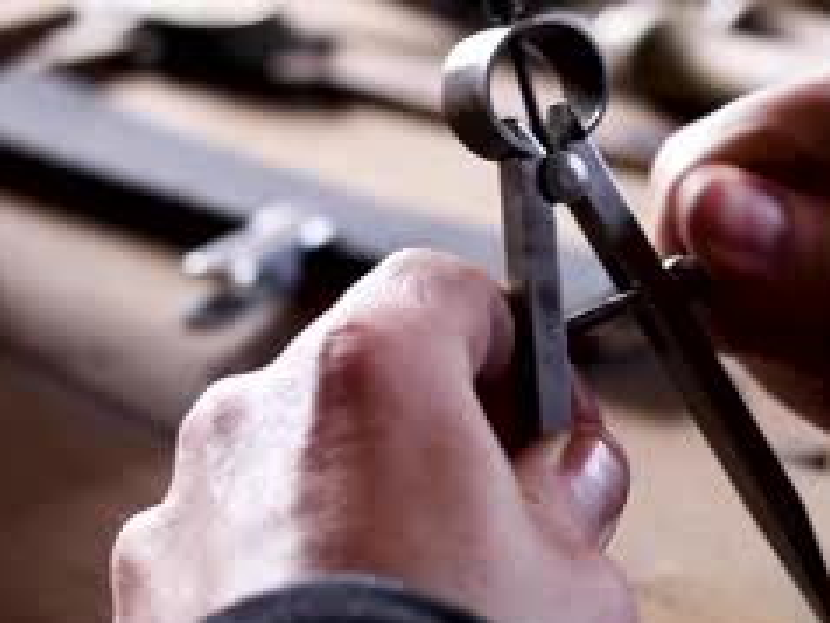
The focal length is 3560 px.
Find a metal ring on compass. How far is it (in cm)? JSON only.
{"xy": [499, 54], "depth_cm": 60.8}
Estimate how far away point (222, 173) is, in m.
0.84
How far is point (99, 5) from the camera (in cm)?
96.9
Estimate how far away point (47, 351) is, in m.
0.78
